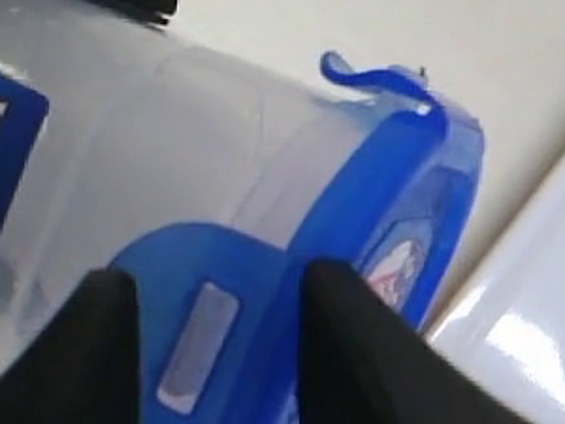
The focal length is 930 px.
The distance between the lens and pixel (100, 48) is one hundred forty-nine millimetres.
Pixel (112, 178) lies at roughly one hundred thirty-six millimetres from the camera.
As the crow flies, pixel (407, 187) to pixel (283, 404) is thirty-three millimetres.
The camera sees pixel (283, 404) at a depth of one hundred twenty-four millimetres.
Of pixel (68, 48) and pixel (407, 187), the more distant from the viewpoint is pixel (68, 48).
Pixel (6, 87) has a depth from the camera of one hundred forty-three millimetres.
